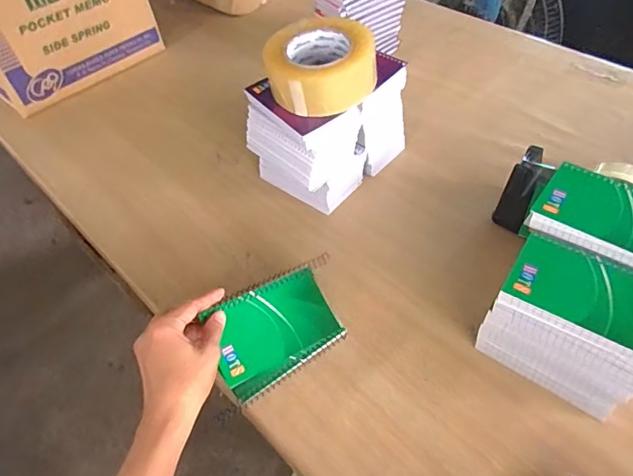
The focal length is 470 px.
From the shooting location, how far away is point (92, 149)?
0.815 metres

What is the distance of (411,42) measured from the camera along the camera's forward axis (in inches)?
36.09

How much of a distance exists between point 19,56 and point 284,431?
0.780 metres

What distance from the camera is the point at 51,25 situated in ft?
2.741

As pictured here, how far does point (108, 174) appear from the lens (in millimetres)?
768

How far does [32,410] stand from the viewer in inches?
61.92

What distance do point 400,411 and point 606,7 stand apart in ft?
7.774

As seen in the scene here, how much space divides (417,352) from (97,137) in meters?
0.660

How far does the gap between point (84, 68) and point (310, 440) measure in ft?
2.689

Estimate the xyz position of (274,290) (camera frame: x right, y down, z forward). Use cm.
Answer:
(-4.5, 5.7, 52.1)

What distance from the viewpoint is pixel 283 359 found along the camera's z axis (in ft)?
1.628

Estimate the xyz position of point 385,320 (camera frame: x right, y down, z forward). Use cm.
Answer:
(7.9, 9.4, 54.0)

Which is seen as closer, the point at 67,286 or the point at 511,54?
the point at 511,54

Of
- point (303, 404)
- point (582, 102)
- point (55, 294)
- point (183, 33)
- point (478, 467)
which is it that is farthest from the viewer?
point (55, 294)

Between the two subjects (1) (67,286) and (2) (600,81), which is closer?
(2) (600,81)

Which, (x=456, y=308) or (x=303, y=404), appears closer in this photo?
(x=303, y=404)

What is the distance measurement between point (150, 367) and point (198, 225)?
0.280m

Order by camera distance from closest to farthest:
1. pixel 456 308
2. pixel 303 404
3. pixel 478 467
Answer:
pixel 478 467, pixel 303 404, pixel 456 308

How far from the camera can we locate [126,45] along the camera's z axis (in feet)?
3.123

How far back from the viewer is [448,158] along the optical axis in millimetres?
704

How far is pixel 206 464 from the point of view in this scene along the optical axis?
130.0cm

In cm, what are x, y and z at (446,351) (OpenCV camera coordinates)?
(14.0, 12.1, 50.8)

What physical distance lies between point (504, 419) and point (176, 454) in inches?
11.70
